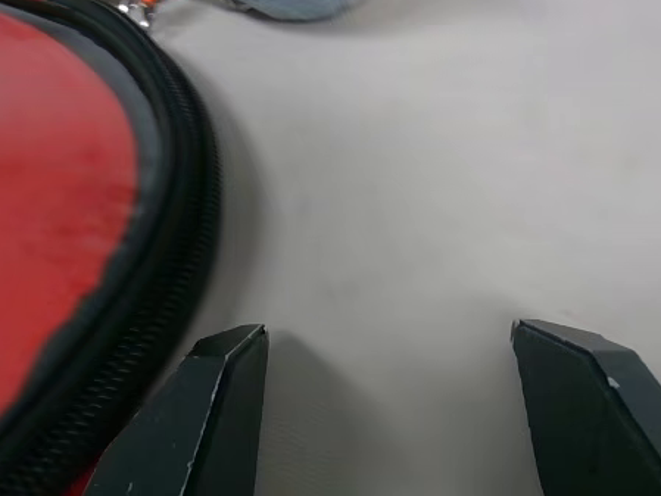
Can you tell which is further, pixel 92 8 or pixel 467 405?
pixel 92 8

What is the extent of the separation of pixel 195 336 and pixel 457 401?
0.05 meters

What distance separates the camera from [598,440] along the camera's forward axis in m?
0.07

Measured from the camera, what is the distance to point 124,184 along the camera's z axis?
11.6 cm

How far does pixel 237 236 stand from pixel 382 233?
0.03 m

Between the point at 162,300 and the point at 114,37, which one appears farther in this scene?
the point at 114,37

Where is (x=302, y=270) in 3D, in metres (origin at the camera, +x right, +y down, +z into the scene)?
(-0.006, 0.005, 0.119)

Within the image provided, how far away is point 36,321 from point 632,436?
0.298ft

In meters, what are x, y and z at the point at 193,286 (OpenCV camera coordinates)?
(-0.025, 0.007, 0.107)

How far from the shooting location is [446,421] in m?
0.10

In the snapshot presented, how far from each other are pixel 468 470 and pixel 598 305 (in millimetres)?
43

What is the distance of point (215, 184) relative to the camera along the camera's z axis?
12.2 centimetres

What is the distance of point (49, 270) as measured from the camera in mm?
104

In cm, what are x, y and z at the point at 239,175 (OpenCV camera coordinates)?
(-2.1, -1.6, 13.3)

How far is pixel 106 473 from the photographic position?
61 millimetres

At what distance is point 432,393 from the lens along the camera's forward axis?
102 mm

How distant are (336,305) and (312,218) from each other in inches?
0.87

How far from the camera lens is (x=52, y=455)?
0.08 metres

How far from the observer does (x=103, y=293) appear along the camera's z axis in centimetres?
9.7
